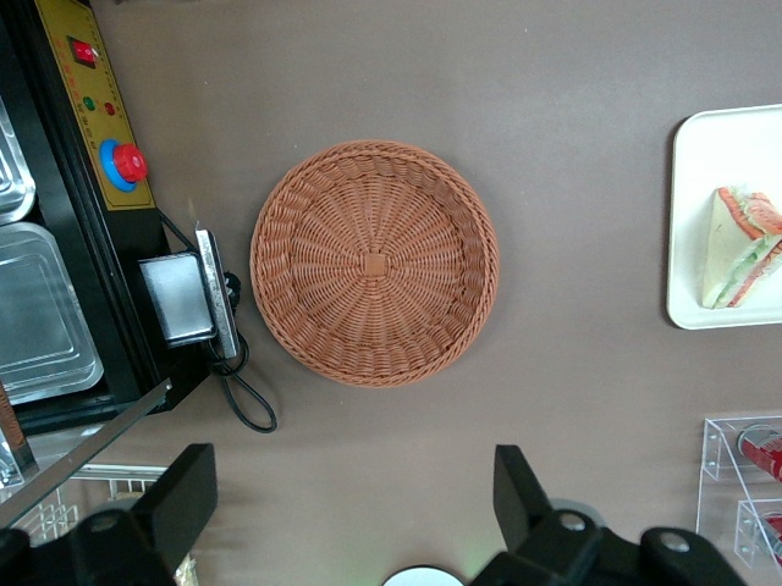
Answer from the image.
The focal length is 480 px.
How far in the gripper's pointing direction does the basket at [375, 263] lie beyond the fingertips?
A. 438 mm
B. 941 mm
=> A
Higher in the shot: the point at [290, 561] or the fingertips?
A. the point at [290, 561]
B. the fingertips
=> B
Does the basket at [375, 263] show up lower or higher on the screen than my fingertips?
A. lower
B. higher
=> B
